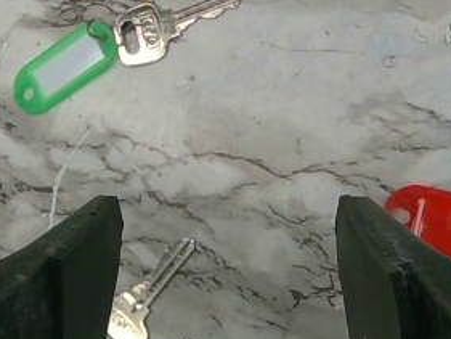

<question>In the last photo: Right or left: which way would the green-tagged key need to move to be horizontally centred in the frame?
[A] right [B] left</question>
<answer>A</answer>
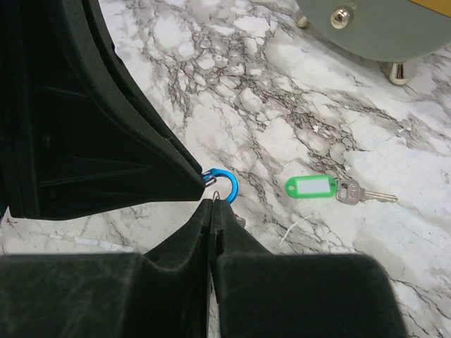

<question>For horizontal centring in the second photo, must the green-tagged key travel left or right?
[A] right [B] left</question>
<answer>B</answer>
